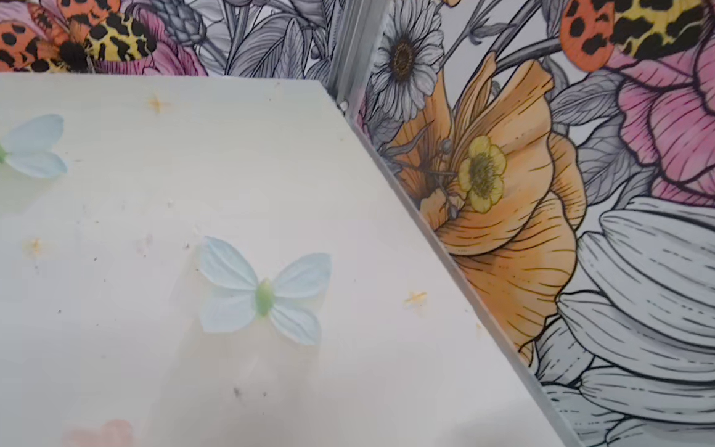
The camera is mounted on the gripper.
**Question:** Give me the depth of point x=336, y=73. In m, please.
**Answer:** Looks like 0.580 meters.

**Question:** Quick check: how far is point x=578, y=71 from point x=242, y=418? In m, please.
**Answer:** Best guess: 0.331 meters.

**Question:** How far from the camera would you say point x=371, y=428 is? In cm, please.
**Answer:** 25.3 centimeters, roughly.

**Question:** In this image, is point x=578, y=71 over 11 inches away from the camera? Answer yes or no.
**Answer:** Yes

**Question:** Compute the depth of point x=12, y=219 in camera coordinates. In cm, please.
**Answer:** Estimated at 27.3 centimeters.

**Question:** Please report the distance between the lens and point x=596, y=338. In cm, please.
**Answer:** Roughly 34.5 centimeters from the viewpoint.

